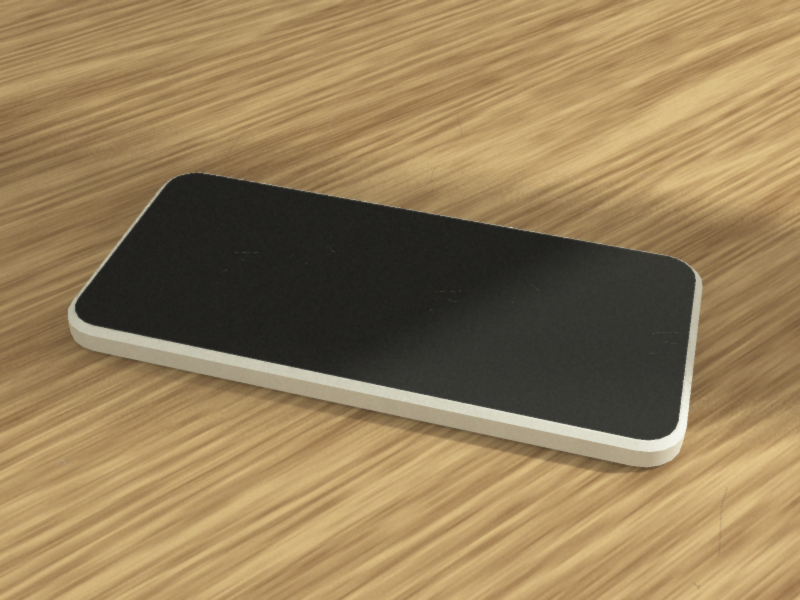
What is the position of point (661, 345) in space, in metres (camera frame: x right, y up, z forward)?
(0.063, -0.011, 0.279)

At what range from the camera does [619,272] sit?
0.301 metres

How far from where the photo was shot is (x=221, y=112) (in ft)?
1.226

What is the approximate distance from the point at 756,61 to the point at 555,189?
11.6 cm

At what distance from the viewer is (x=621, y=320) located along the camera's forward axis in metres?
0.286

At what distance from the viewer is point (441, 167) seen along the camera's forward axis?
1.155 feet

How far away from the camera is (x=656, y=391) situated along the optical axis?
267 mm

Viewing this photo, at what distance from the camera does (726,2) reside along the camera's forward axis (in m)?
0.446

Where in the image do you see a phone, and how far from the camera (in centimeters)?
(405, 315), 28.5 centimeters

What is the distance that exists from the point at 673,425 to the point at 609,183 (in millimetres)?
109

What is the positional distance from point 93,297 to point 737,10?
27.9 centimetres

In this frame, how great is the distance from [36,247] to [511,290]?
13.0cm

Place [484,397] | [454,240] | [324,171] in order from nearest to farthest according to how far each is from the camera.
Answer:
[484,397]
[454,240]
[324,171]

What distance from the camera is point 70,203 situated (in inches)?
13.09

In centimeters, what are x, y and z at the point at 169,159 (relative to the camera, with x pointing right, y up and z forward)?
(-7.0, 4.3, 35.2)

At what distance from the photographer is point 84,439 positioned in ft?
0.859

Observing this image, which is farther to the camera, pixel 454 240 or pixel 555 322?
pixel 454 240

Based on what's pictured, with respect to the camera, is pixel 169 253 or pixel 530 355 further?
pixel 169 253
